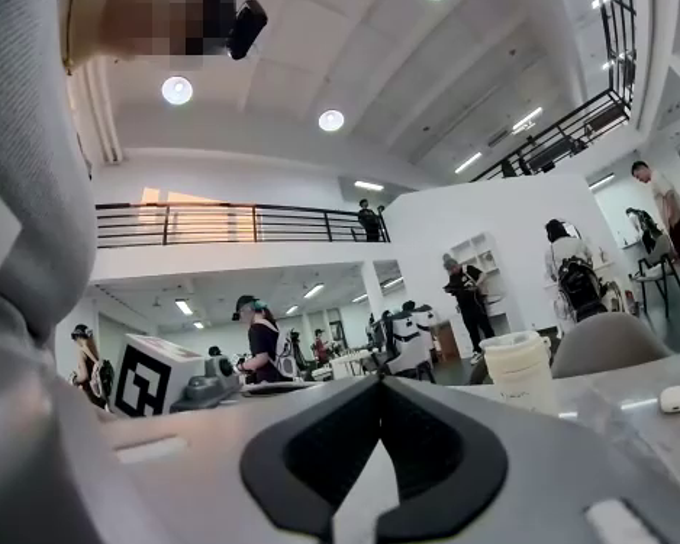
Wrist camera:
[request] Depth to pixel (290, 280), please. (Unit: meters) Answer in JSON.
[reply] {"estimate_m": 4.98}
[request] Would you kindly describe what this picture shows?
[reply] A wide-angle view past a black two-fingered gripper over a grey tabletop shows a pale cup-like container, a chair back, and several people standing or working around a spacious white room.
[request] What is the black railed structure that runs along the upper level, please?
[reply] It is a metal balcony railing with horizontal bars.
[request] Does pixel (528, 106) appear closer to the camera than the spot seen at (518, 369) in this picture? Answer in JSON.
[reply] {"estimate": false}
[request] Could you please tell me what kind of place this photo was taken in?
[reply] It was taken in a large, bright indoor workspace with white walls and an upper level.
